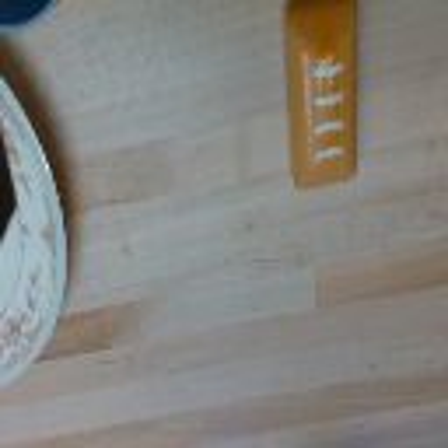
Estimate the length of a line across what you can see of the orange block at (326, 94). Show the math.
Actual span ≈ 4.9 cm
Endpoints: (288, 94), (355, 94)
Span in pixels = 355 - 288 = 67 px
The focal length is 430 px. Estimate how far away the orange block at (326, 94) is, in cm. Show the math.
Distance = focal length · actual span / span in pixels = 430 · 4.9 / 67 = 31.4 cm
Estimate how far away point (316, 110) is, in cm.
32.3
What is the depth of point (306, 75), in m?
0.317
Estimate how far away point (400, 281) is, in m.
0.389
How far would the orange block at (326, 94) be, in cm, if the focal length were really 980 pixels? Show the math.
Distance = focal length · actual span / span in pixels = 980 · 4.9 / 67 = 71.7 cm
